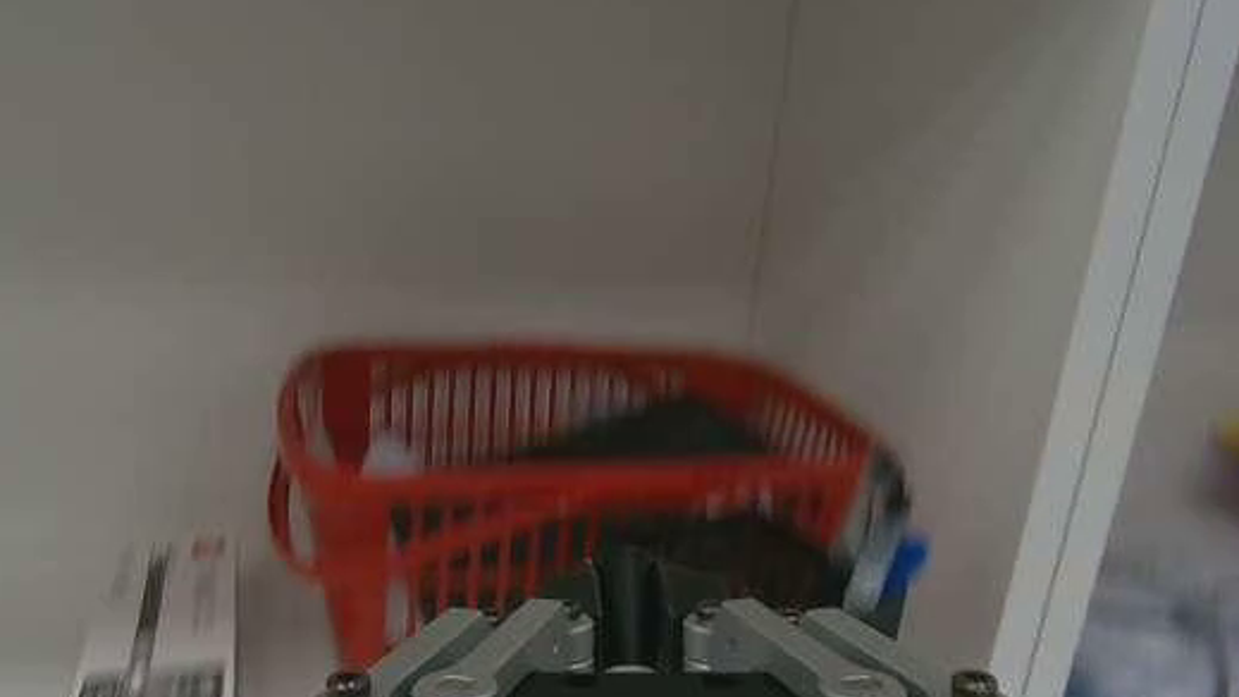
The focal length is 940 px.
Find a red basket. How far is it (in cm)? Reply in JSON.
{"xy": [492, 526], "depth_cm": 32.2}
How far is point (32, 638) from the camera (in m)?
0.40
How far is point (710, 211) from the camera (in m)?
0.51
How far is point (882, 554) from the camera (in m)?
0.28
